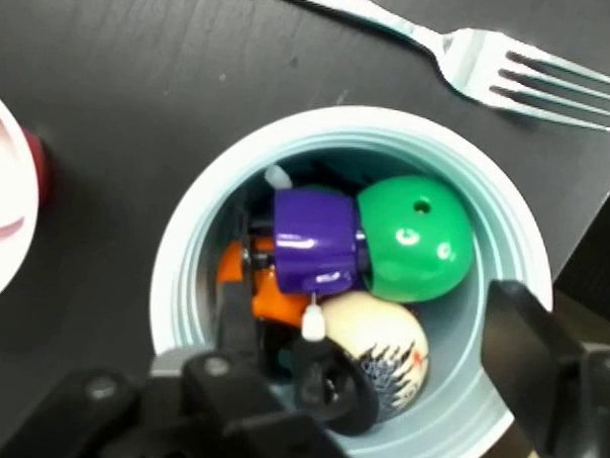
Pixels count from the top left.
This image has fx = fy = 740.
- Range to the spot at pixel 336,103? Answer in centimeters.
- 29.5 cm.
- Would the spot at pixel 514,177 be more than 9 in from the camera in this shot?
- Yep.
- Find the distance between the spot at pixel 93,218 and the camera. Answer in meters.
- 0.290 m.
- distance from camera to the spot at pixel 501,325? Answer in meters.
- 0.157 m.
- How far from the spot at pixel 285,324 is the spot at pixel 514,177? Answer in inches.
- 5.3 in.
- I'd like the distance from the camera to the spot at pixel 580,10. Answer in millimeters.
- 301 mm.
